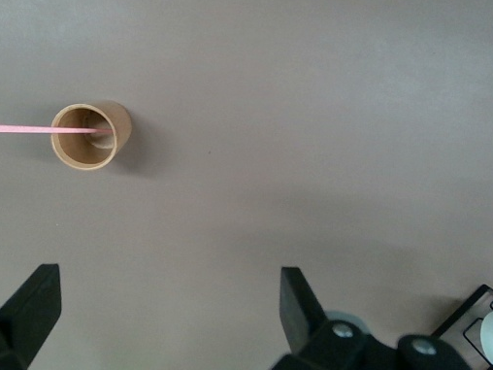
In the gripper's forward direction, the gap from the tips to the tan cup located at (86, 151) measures 361 mm.
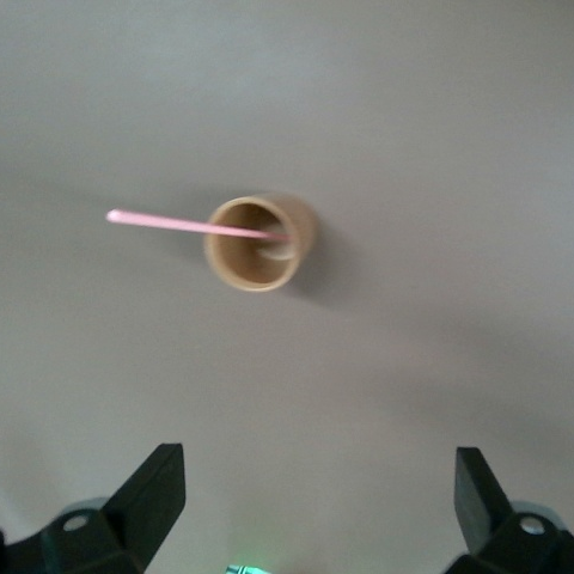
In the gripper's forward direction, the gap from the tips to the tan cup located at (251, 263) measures 312 mm.
